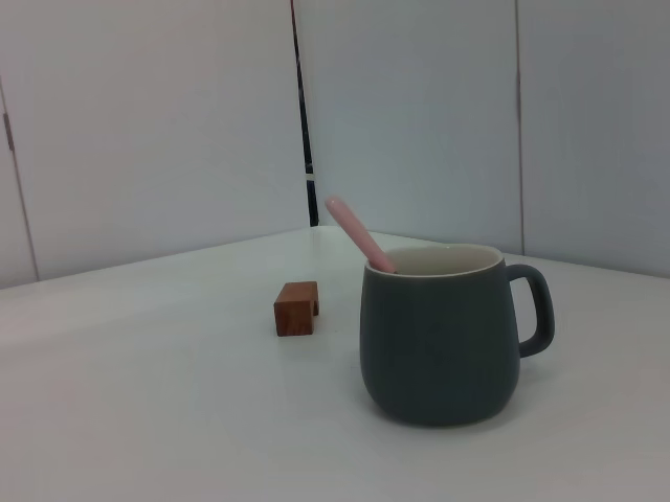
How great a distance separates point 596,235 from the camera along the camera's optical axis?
64.6 centimetres

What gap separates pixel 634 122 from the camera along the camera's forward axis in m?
0.59

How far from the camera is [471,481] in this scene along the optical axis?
300mm

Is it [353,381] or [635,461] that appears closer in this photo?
[635,461]

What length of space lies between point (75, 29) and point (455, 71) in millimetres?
468

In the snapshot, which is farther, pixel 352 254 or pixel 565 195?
pixel 352 254

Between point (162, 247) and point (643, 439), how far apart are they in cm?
70.8

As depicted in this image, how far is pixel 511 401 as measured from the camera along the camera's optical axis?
37.6 cm

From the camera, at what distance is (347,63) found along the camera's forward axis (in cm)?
88.9

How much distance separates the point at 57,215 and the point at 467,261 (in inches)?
24.28

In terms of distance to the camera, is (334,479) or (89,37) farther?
(89,37)

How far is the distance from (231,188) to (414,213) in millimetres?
276

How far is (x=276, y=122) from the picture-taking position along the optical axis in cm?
96.0

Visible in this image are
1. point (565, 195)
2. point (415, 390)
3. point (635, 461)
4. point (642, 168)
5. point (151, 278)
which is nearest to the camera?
point (635, 461)

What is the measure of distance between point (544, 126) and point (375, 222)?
0.32 meters

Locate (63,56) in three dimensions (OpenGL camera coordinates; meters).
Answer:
(-0.343, 0.241, -0.789)

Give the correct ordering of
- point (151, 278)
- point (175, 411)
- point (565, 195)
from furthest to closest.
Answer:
point (151, 278), point (565, 195), point (175, 411)

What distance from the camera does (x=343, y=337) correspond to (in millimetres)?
506

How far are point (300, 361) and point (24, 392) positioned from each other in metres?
0.19

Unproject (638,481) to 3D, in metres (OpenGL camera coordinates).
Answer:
(0.134, -0.104, -0.290)

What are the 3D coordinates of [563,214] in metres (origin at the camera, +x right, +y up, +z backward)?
(0.233, 0.040, -0.670)

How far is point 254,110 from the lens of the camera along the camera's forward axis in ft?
3.08

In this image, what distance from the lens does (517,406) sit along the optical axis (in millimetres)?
370
